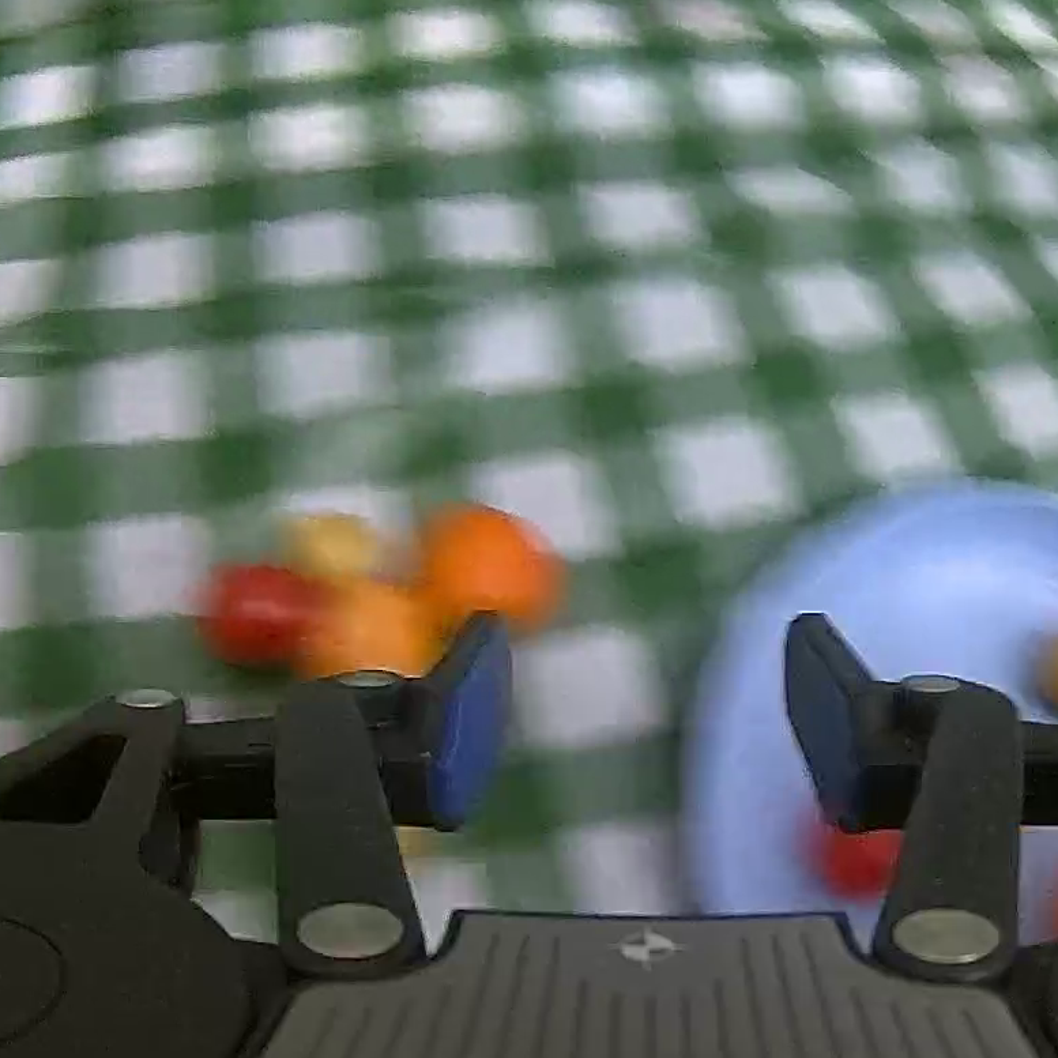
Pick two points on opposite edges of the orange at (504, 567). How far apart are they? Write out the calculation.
True size: about 4.0 cm
Endpoints: (420, 567), (563, 567)
Size in the image = 563 - 420 = 143 px
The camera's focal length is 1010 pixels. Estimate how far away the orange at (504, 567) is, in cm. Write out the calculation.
Depth = focal length * true size / size in the image = 1010 * 4.0 / 143 = 28.3 cm
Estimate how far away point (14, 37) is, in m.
0.362
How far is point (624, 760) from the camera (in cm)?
26.6
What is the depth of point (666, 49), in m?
0.426
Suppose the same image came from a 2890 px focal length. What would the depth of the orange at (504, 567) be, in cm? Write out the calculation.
Depth = focal length * true size / size in the image = 2890 * 4.0 / 143 = 80.8 cm
